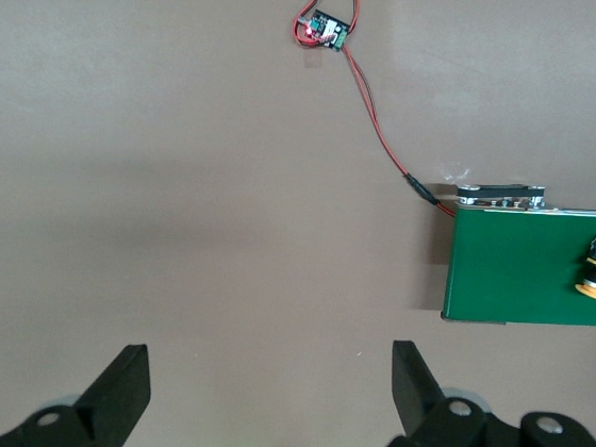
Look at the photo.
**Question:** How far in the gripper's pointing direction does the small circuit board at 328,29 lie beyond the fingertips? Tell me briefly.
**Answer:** 0.376 meters from the fingertips.

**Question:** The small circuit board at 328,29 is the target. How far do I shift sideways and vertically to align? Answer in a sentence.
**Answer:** Go 0.046 meters to the right and 0.241 meters up.

